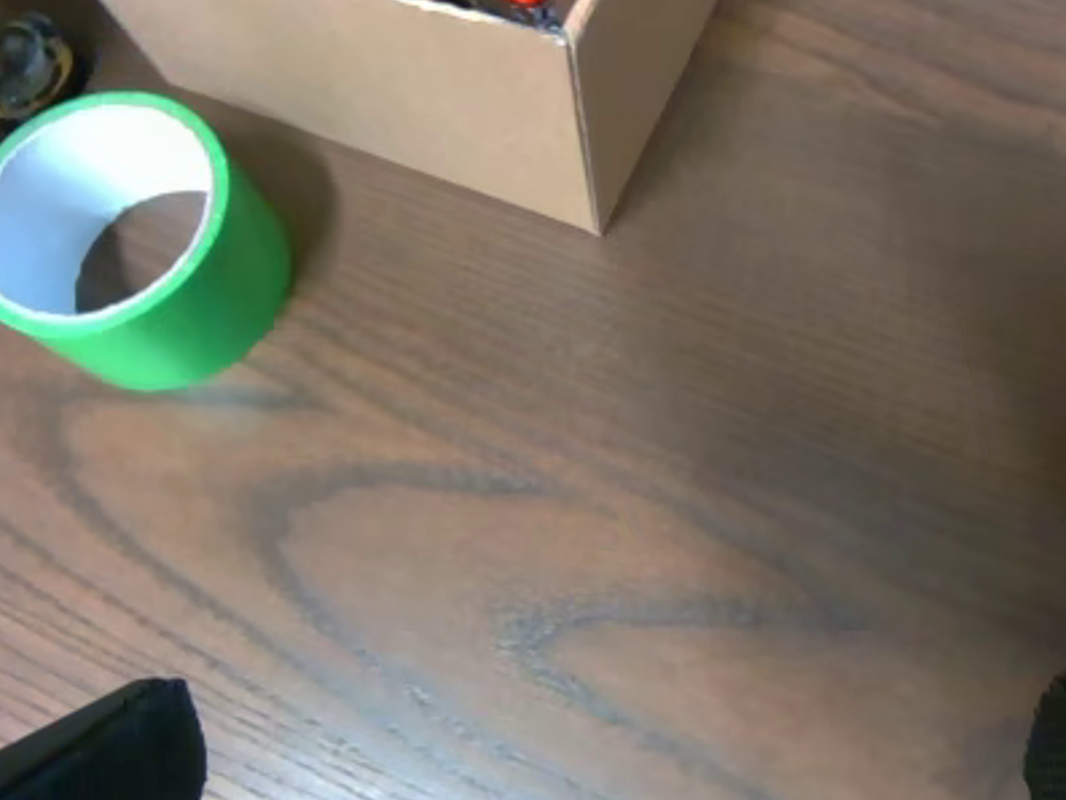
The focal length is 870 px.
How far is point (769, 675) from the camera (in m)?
0.265
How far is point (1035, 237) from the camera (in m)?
0.304
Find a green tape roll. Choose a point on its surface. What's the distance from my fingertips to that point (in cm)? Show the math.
Where the fingertips would meet: at (607, 743), depth ~ 9.5 cm
Green tape roll: at (119, 148), depth ~ 30.3 cm
Forward = object depth - fingertip depth = 30.3 - 9.5 = 20.8 cm
Right of the fingertips ~ -17.2 cm
Down from the fingertips ~ -13.1 cm
Total distance = sqrt(forward**2 + right**2 + down**2) = sqrt(20.8**2 + (-17.2)**2 + (-13.1)**2) = 30.0 cm
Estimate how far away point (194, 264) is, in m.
0.266
